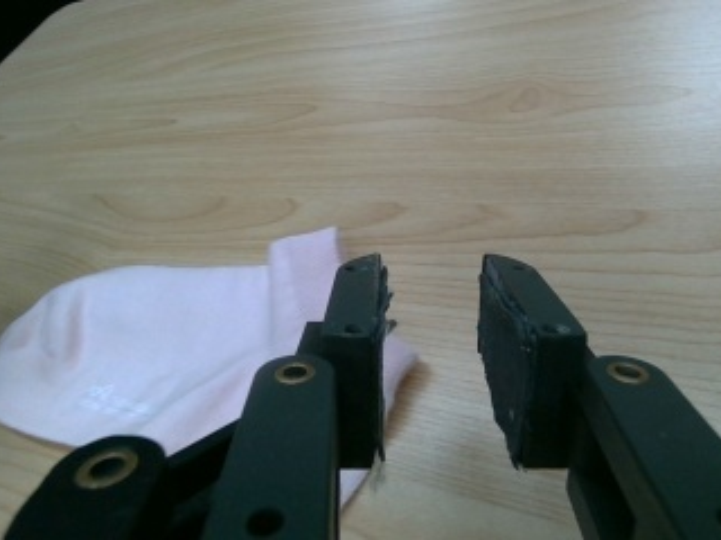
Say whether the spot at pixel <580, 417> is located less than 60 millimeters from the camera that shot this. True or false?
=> false
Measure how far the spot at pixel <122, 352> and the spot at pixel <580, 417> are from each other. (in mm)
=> 185
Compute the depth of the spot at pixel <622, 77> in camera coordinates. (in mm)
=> 181
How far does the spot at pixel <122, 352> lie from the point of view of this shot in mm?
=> 204
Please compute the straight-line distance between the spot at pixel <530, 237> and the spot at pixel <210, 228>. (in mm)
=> 141
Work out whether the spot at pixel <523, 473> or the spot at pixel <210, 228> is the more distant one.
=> spot at pixel <210, 228>
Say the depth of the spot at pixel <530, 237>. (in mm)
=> 159
